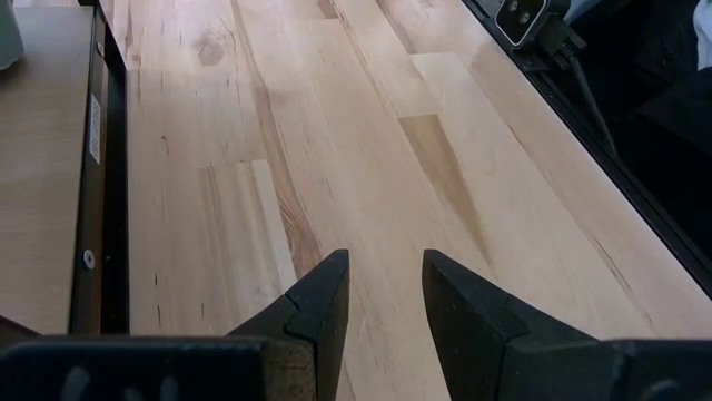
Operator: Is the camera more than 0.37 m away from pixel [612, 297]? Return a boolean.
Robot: false
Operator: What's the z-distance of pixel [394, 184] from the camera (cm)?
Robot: 22.3 cm
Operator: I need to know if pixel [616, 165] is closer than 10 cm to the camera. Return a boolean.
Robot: false
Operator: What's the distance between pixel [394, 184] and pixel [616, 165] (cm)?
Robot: 17.2 cm
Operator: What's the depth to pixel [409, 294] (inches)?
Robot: 7.3 in
